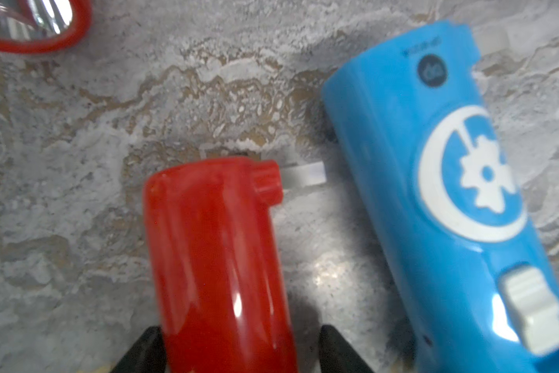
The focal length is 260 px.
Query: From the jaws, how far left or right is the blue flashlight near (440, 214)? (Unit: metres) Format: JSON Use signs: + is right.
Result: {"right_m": 0.048}
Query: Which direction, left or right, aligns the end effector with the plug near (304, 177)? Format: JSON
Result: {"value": "right"}
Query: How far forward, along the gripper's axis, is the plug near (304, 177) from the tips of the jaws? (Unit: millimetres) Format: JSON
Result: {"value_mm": 25}
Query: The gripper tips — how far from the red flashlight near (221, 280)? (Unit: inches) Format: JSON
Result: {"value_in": 1.6}
